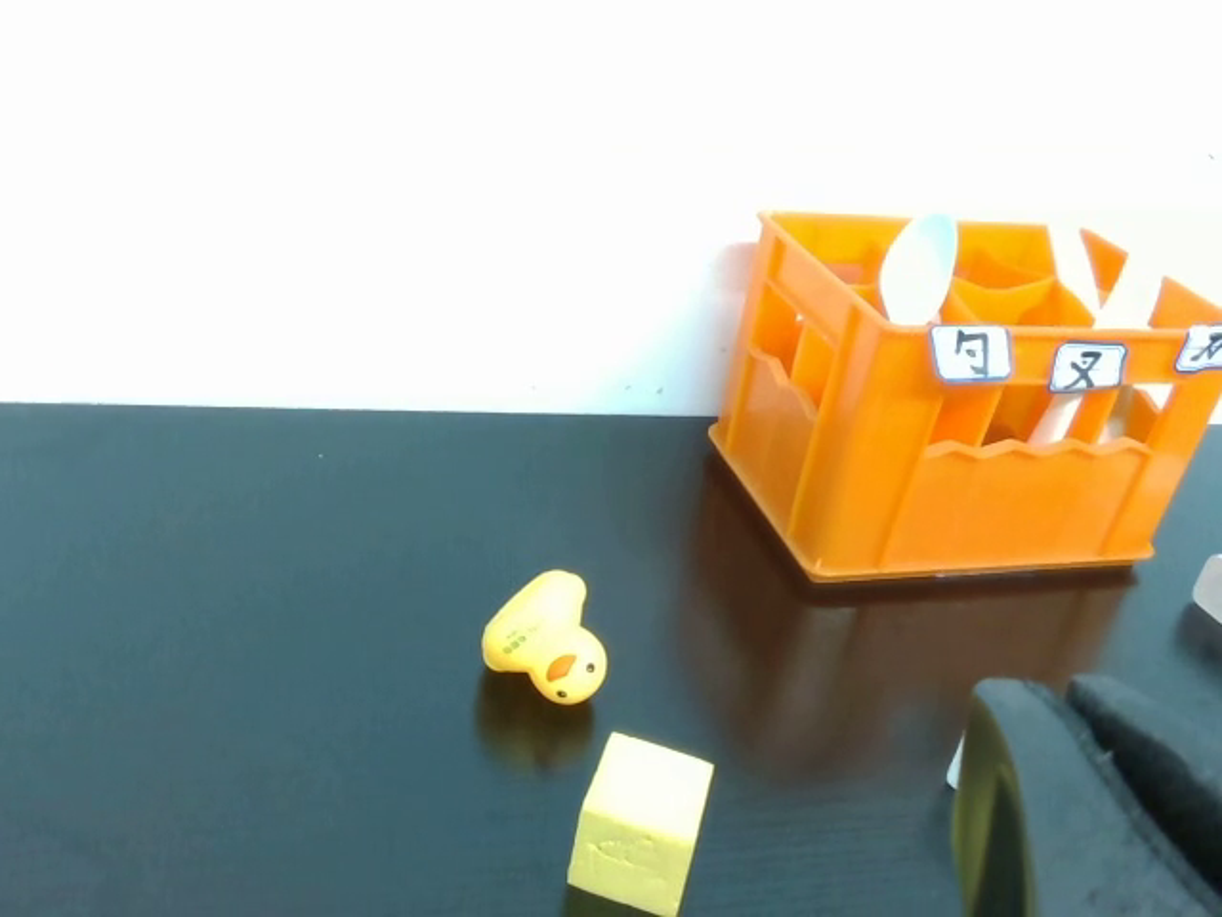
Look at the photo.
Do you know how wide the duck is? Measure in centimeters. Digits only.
4
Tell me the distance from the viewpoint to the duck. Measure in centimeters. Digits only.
44
